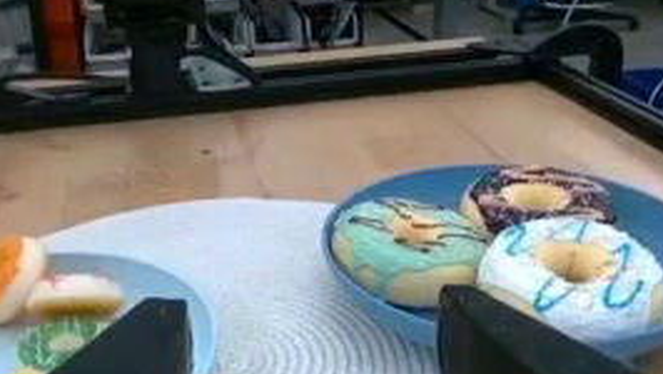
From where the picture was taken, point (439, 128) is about 26.8 inches away.
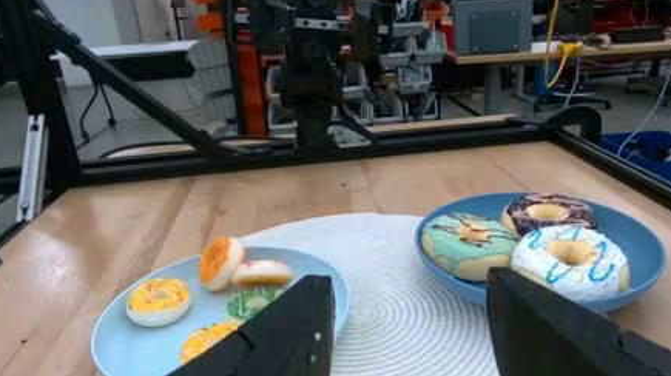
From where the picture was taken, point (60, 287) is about 18.6 inches away.
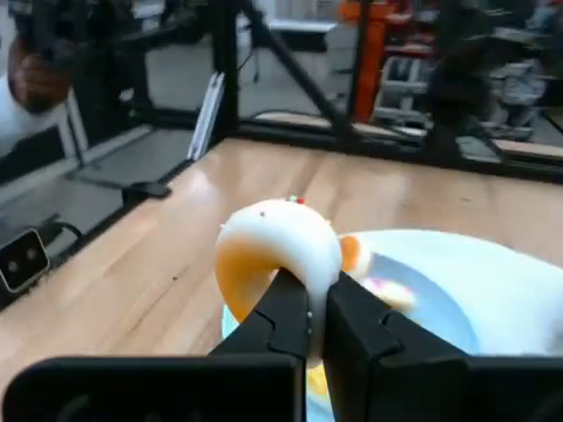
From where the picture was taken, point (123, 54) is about 28.4 inches away.
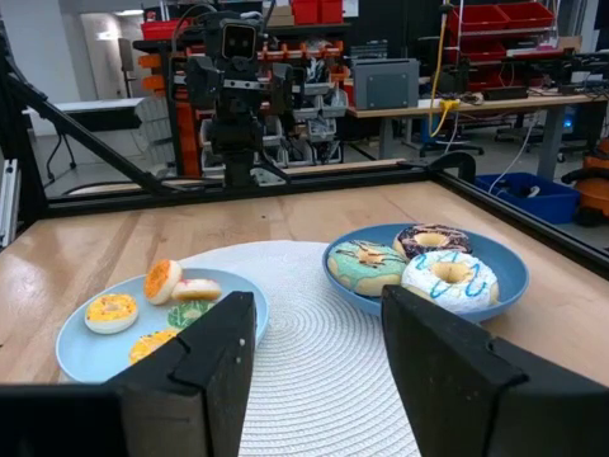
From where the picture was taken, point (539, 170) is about 114.4 inches away.
